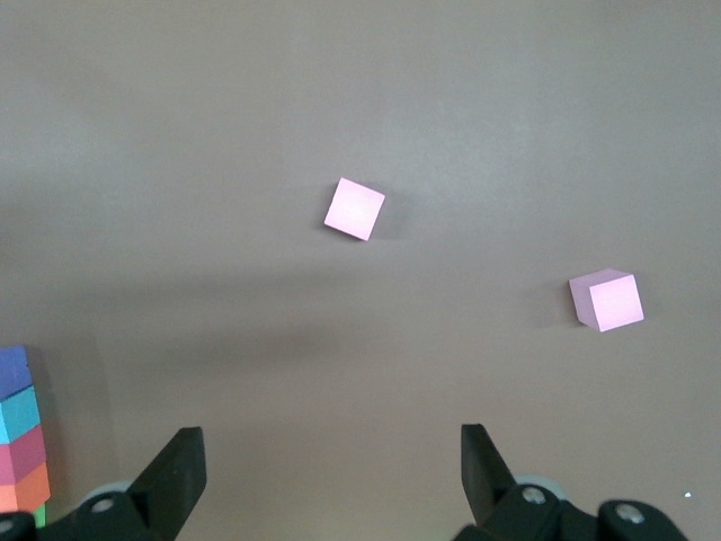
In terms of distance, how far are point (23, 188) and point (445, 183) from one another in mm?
588

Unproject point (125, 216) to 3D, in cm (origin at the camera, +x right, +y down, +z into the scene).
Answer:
(-33.3, -7.8, 60.7)

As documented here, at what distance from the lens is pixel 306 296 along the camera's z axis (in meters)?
0.618

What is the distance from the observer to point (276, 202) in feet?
1.975

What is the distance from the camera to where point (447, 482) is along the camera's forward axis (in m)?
0.653

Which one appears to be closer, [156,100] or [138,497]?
[138,497]

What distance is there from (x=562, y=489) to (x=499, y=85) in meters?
0.595

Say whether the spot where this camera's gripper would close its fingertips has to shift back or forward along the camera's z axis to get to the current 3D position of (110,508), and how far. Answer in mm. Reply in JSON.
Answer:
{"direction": "back", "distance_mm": 63}

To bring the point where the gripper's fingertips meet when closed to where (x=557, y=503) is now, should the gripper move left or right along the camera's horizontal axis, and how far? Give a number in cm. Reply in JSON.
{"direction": "right", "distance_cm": 5.7}

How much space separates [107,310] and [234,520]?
37.0 cm

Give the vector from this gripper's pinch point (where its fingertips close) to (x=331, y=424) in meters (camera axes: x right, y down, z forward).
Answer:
(-0.035, 0.165, 0.479)

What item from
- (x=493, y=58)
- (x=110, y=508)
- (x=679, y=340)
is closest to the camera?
(x=110, y=508)

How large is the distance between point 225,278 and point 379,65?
1.176 ft

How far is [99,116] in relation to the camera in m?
0.589

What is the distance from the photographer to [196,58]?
1.897 feet

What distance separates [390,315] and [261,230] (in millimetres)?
216

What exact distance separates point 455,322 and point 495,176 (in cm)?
21.1

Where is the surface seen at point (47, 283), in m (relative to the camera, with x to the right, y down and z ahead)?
(-0.453, 0.016, 0.620)

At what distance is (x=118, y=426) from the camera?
64.7cm

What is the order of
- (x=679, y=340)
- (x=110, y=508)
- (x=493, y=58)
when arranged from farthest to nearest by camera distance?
1. (x=679, y=340)
2. (x=493, y=58)
3. (x=110, y=508)

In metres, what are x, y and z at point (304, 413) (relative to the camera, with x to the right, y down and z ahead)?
(-0.086, 0.207, 0.641)

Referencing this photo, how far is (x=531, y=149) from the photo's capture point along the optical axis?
590mm

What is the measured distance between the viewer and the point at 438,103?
0.583 m

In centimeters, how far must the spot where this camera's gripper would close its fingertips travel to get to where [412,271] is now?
46.0

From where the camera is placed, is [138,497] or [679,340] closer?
[138,497]

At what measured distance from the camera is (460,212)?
0.601m
